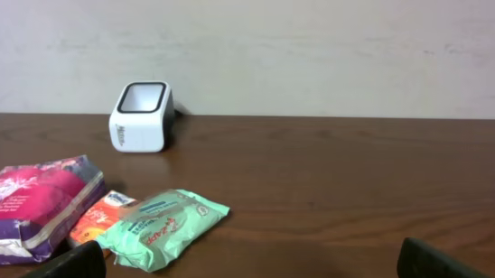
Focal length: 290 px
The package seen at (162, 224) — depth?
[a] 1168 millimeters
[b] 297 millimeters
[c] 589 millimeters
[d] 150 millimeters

b

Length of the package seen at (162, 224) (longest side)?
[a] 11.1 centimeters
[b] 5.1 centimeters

a

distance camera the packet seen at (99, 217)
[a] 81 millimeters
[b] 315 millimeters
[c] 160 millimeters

b

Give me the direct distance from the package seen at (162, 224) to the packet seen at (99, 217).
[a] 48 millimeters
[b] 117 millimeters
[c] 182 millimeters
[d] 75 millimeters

d

